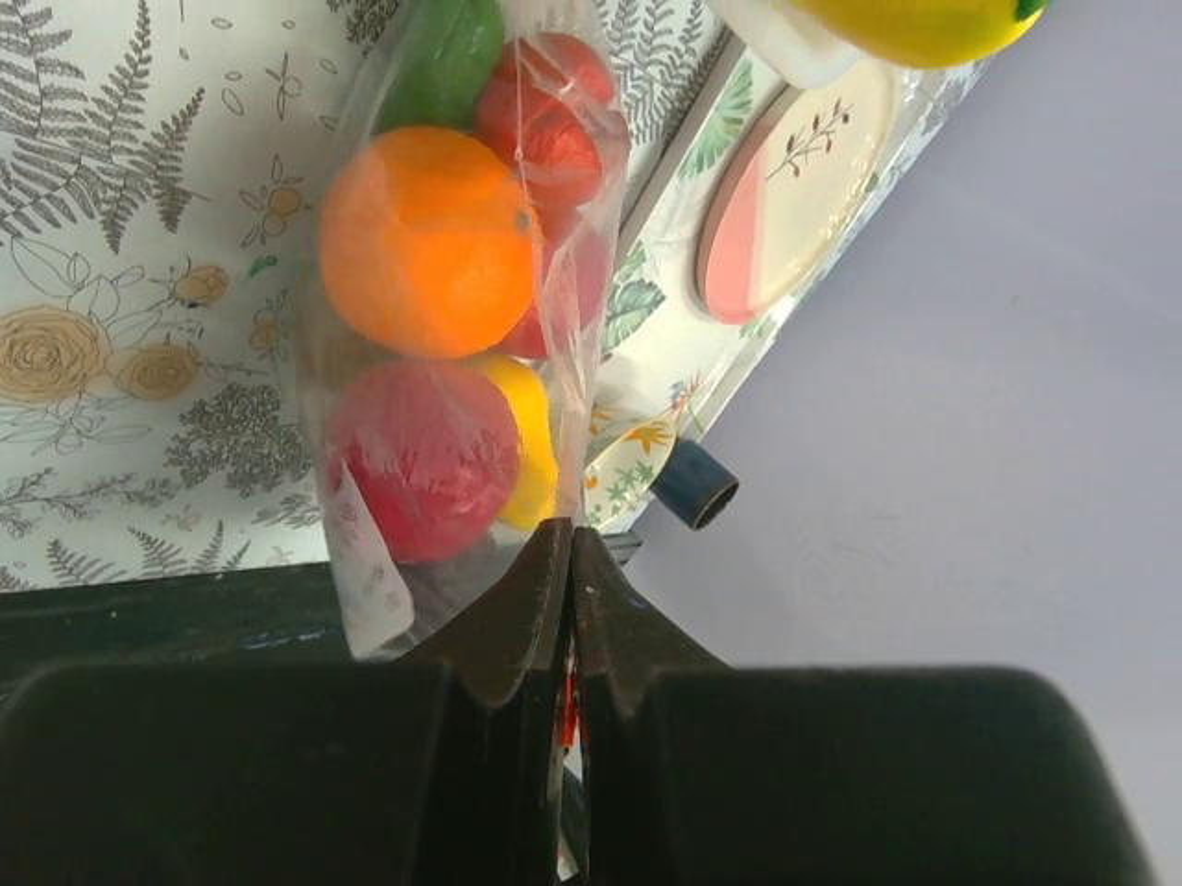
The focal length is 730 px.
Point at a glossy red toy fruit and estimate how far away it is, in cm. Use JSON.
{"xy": [425, 434], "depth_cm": 21.2}
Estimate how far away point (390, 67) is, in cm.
24.1
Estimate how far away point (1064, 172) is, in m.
0.686
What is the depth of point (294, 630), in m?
0.468
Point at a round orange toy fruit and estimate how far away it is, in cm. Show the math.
Pixel: (429, 222)
Edges: (429, 128), (429, 357)
Size in pixels = 357 - 128 = 229 px
True size: about 7.1 cm
Distance from the camera = focal length * true size / size in pixels = 730 * 7.1 / 229 = 22.6 cm
